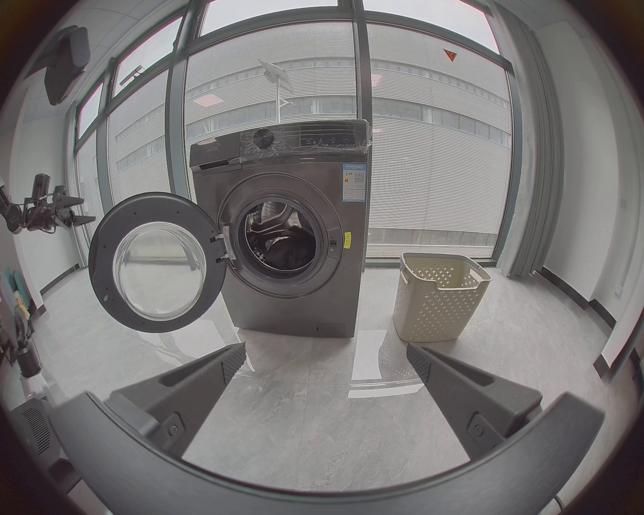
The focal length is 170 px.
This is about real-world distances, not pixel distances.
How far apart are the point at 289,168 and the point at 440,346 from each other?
94.4cm

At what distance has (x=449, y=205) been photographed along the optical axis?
3.824 ft

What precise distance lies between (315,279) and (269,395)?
0.463m

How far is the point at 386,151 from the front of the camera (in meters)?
1.023

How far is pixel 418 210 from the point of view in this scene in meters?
1.204

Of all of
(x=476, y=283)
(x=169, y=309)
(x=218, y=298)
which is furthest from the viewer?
(x=218, y=298)

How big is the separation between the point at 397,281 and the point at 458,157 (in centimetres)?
105.5

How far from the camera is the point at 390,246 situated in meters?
1.359

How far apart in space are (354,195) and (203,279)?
0.562 meters

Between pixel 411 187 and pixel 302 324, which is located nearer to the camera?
pixel 302 324

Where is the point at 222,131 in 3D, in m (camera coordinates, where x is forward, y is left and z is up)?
(1.035, 0.766, 0.957)

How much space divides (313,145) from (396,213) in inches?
38.82

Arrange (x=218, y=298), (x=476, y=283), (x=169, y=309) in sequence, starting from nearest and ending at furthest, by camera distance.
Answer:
(x=169, y=309), (x=476, y=283), (x=218, y=298)

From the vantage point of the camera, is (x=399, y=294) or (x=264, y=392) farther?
(x=399, y=294)

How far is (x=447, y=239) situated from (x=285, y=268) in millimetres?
1388

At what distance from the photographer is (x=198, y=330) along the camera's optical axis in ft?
2.507

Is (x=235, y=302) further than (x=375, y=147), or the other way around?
(x=375, y=147)

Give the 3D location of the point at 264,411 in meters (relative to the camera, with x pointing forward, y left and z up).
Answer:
(0.454, 0.200, -0.524)

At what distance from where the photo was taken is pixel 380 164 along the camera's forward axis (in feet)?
3.496

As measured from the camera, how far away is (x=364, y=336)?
76.2cm

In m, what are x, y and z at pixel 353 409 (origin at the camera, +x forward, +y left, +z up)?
(0.465, -0.101, -0.512)

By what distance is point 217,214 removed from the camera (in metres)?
0.542

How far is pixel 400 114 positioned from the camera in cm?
89.6
